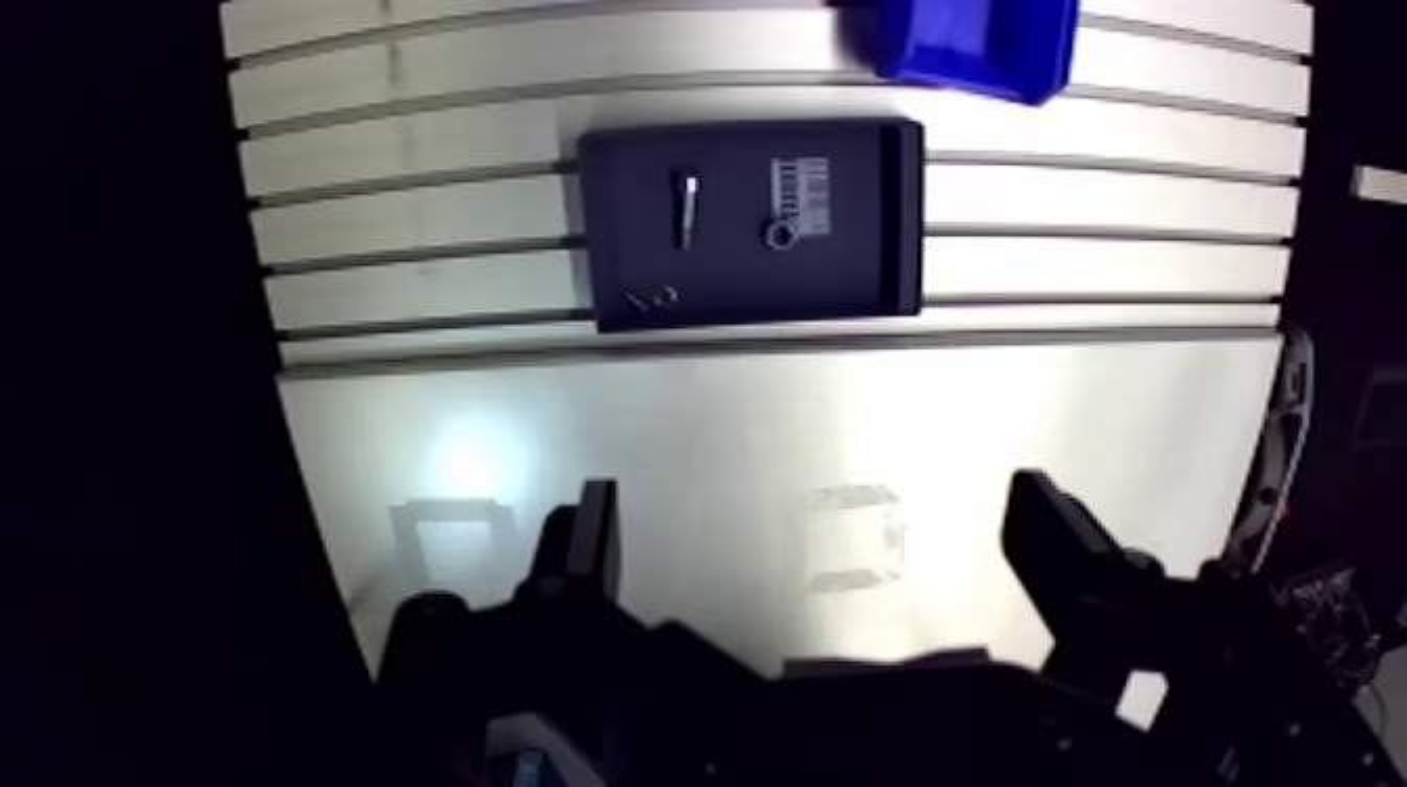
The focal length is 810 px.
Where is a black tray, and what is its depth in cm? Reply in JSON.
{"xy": [861, 262], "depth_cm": 51.0}
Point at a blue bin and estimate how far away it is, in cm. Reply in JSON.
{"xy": [964, 40], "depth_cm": 45.1}
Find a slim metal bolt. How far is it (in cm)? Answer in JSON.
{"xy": [687, 199], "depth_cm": 48.8}
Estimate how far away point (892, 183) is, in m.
0.475
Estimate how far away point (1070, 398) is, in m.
0.549
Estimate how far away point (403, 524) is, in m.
0.591
